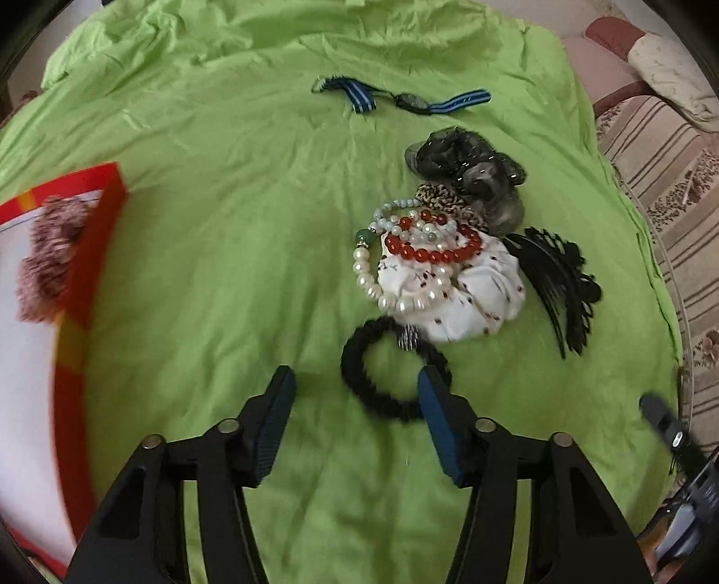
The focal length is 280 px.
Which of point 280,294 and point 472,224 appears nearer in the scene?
point 280,294

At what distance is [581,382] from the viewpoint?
153 millimetres

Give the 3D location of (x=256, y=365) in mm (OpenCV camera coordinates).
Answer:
(-46, 30, 119)

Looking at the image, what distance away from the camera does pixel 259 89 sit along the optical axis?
8.18 inches

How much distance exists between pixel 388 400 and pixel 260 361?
6.2cm

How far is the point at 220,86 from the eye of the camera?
199 mm

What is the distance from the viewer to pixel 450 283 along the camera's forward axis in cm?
14.5

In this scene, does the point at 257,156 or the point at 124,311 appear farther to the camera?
the point at 257,156

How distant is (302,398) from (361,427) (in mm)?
30

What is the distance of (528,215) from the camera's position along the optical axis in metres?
0.219

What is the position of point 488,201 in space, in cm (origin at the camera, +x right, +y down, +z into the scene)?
(8.6, -6.6, 16.0)

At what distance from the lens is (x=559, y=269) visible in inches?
6.10

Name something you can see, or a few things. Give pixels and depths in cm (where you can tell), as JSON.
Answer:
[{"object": "striped sofa", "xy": [665, 170]}, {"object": "blue-strap watch", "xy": [409, 101], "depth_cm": 26.2}, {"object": "black hair tie", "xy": [386, 399]}, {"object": "black hair comb", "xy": [561, 278], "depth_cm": 15.6}, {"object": "grey scrunchie", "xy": [467, 166], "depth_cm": 15.9}, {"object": "red-rimmed white tray", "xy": [85, 278]}]

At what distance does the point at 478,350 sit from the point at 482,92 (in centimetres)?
30.5

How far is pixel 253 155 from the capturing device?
0.169 meters

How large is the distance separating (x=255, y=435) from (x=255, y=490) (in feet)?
0.161

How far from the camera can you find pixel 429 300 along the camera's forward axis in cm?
14.3

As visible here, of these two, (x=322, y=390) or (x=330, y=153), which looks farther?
(x=330, y=153)
